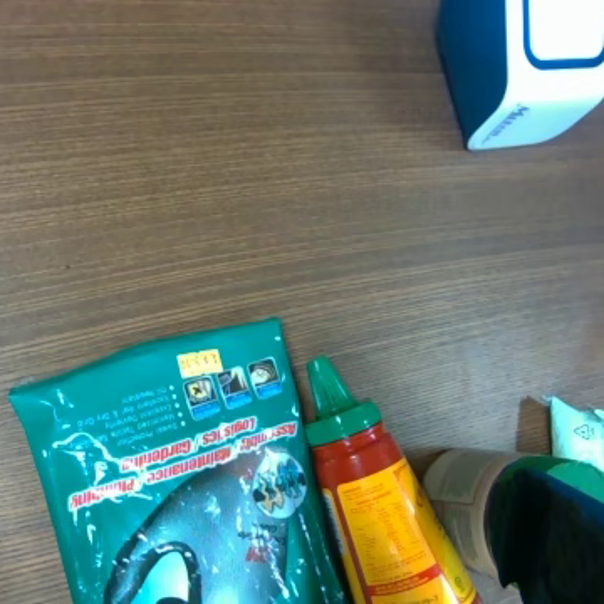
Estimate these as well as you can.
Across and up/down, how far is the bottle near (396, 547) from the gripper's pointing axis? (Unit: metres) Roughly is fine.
right: 0.07; down: 0.14
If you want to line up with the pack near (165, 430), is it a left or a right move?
left
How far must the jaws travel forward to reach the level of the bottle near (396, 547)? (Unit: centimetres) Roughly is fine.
11
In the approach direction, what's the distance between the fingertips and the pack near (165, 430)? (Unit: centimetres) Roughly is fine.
14
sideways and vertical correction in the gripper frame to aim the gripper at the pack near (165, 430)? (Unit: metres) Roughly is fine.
left: 0.04; down: 0.10
